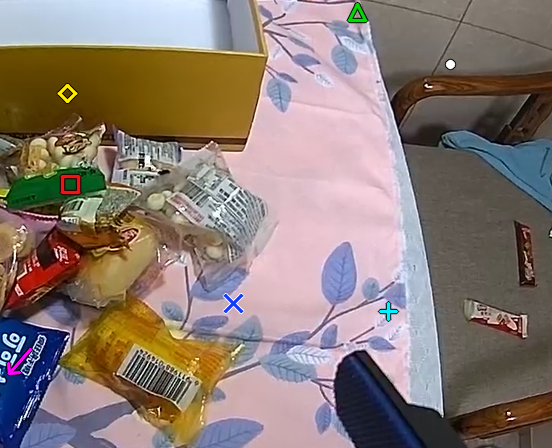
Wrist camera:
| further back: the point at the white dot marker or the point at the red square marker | The point at the white dot marker. |
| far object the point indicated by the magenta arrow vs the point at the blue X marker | The point at the blue X marker. |
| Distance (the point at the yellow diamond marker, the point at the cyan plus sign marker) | 0.315 m. |
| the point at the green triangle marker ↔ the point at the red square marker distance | 0.441 m. |
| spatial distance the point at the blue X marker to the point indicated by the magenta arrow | 0.176 m. |
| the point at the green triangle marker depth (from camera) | 0.588 m. |
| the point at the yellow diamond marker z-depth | 0.352 m. |
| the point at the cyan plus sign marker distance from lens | 0.405 m. |
